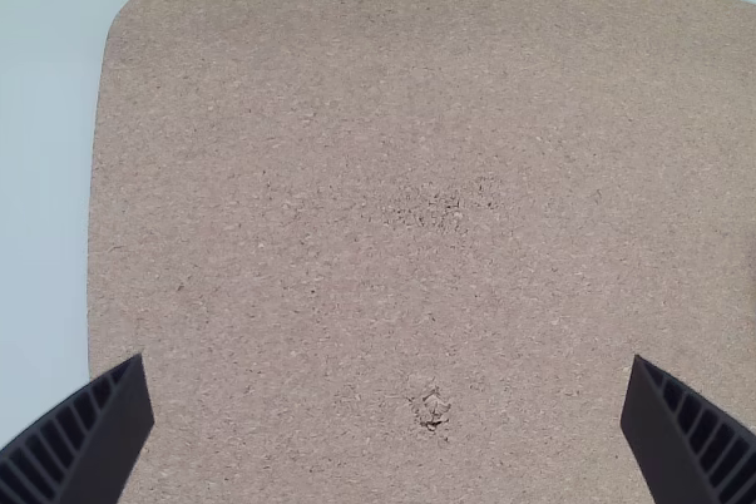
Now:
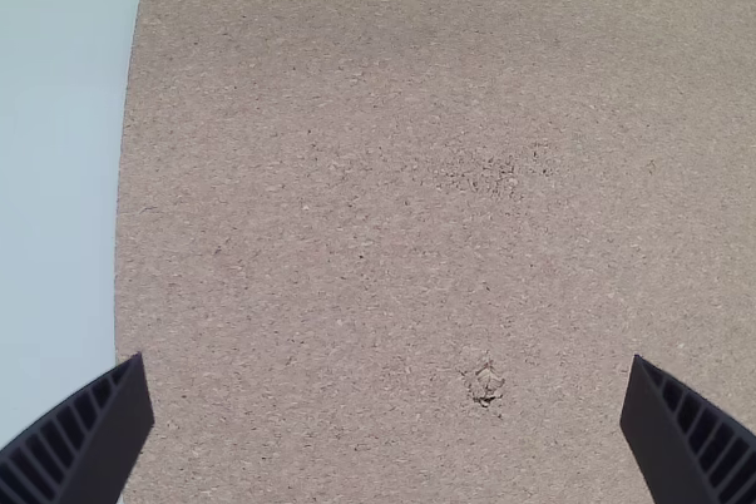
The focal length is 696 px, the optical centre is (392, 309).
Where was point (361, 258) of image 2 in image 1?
[313, 293]
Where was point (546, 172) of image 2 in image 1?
[490, 205]
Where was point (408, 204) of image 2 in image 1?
[356, 241]
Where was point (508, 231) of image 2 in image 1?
[453, 263]
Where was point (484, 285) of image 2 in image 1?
[430, 316]
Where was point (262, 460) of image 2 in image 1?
[225, 481]
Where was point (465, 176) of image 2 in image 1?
[412, 211]
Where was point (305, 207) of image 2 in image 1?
[260, 245]
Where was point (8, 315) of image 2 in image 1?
out of view
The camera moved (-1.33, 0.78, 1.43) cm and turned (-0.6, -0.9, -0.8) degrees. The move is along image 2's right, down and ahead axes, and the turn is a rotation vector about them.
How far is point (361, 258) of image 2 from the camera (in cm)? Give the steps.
Same point in image 1: (313, 293)
Lens distortion: small
Corrected for the turn = (313, 293) rotated by (0.6, 0.9, 0.8) degrees = (324, 285)
Disparity in x = 324 − 361 = -37 px
Pixels from centre = 324 − 392 = -68 px
Depth = (focal length × move right − pixels from centre × move ahead) ÷ disparity = (696 × (-1.33) − (-68) × 1.43) ÷ (-37) = (-925.68 − (-97.24)) ÷ (-37) = -828.44 ÷ (-37) = 22.4 cm
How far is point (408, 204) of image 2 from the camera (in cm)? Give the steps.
Same point in image 1: (356, 241)
Lens distortion: small
Corrected for the turn = (356, 241) rotated by (0.6, 0.9, 0.8) degrees = (368, 233)
Disparity in x = 368 − 408 = -40 px
Pixels from centre = 368 − 392 = -24 px
Depth = (focal length × move right − pixels from centre × move ahead) ÷ disparity = (696 × (-1.33) − (-24) × 1.43) ÷ (-40) = (-925.68 − (-34.32)) ÷ (-40) = -891.36 ÷ (-40) = 22.3 cm
